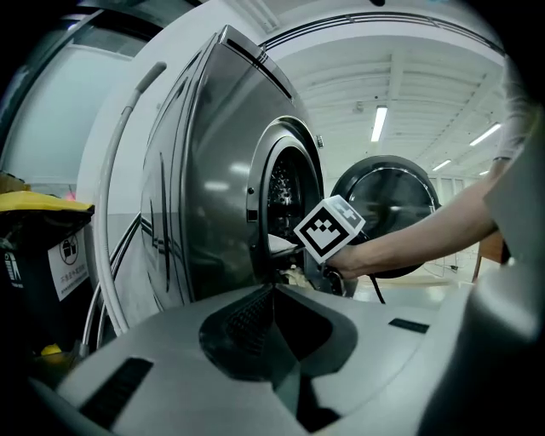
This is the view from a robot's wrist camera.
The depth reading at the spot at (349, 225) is 14.8 centimetres.
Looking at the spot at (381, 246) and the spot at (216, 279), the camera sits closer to the spot at (216, 279).
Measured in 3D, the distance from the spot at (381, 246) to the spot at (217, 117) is 26.6 centimetres.
